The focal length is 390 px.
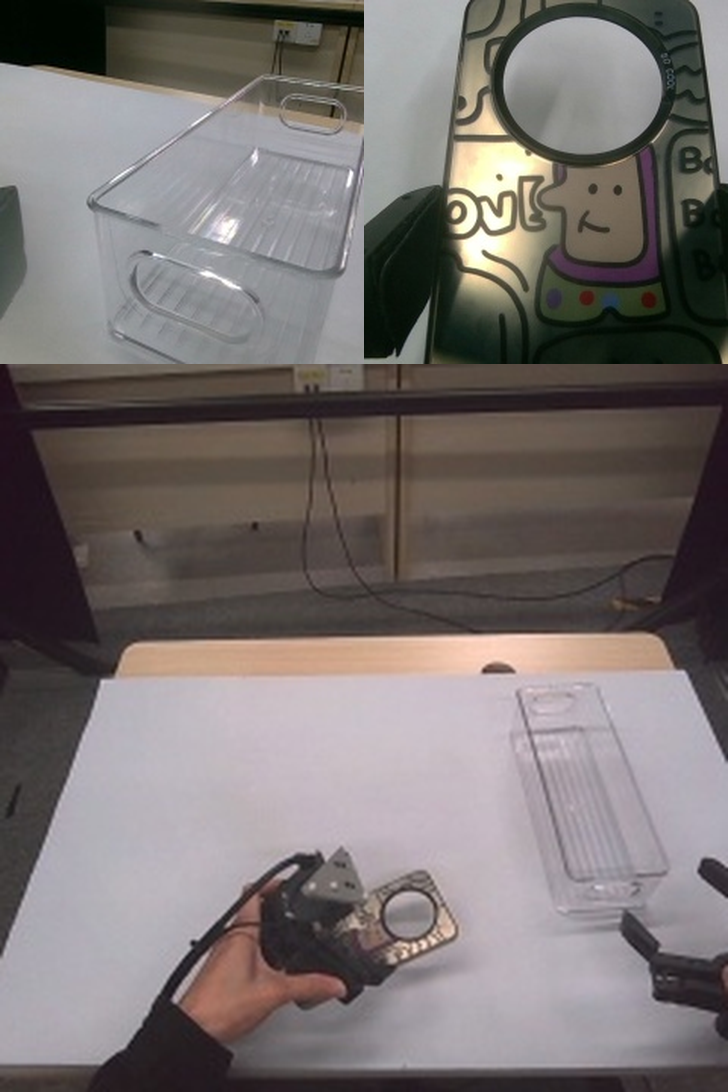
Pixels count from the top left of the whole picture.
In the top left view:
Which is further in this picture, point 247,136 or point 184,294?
point 247,136

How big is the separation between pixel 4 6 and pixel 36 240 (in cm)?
140.1

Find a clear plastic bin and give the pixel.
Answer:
(186, 288)

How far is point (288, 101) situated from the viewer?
1.156 feet

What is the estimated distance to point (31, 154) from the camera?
1.203 feet

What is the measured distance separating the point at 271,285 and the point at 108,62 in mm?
1869

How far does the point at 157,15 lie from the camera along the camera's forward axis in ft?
5.402

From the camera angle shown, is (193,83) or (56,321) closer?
(56,321)

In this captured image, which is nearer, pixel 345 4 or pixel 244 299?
pixel 244 299

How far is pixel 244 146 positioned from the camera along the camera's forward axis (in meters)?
0.345

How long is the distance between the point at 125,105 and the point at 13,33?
3.877ft

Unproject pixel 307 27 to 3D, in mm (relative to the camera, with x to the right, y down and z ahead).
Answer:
(452, -557, 1399)

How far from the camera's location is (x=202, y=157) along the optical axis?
25.8 cm

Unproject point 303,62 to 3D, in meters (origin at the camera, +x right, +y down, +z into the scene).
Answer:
(0.462, -0.456, 1.477)

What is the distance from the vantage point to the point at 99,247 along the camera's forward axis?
0.165m

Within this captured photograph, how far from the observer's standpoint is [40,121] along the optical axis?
0.439 meters

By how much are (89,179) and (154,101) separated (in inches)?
8.51

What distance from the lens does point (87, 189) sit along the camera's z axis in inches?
12.19
